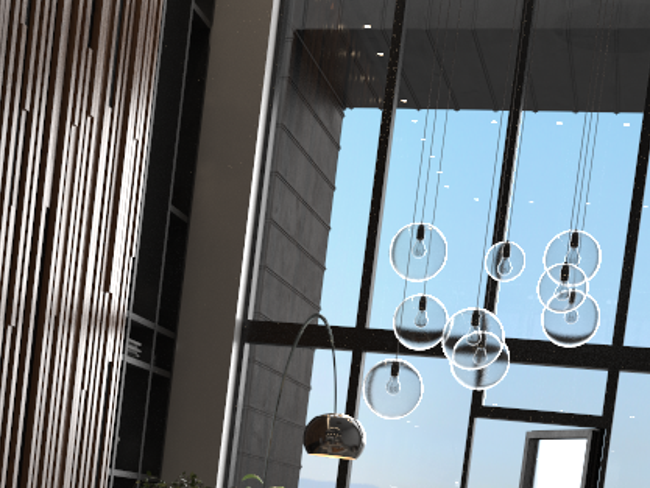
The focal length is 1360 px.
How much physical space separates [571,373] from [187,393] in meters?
2.63

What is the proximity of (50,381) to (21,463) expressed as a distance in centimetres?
52

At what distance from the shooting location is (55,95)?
7.27 m

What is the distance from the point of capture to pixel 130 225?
27.6 feet

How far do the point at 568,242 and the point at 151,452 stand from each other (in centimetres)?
472

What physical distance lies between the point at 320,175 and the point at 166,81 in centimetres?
128

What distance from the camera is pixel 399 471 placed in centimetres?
959

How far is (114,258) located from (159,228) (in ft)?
4.67

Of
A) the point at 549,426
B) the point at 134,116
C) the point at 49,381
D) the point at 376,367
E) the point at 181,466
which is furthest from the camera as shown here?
the point at 549,426

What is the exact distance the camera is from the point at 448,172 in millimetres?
9971

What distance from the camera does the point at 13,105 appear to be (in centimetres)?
682

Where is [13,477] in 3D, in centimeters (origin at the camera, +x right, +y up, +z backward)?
(-160, -116, -689)

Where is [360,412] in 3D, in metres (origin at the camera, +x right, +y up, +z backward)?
(0.27, -1.16, -9.74)

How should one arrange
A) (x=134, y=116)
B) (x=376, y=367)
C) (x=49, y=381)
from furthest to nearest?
(x=134, y=116) > (x=49, y=381) > (x=376, y=367)

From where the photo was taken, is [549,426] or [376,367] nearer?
[376,367]

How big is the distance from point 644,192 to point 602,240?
395 millimetres

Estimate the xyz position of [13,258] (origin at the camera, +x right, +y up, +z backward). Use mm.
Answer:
(-1552, -51, -6901)

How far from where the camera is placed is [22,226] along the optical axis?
6.94 metres

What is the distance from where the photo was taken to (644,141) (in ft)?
31.6

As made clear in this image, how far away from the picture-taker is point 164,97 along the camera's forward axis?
9.73 m

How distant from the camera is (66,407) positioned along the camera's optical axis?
24.9 feet

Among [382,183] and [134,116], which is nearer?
[134,116]
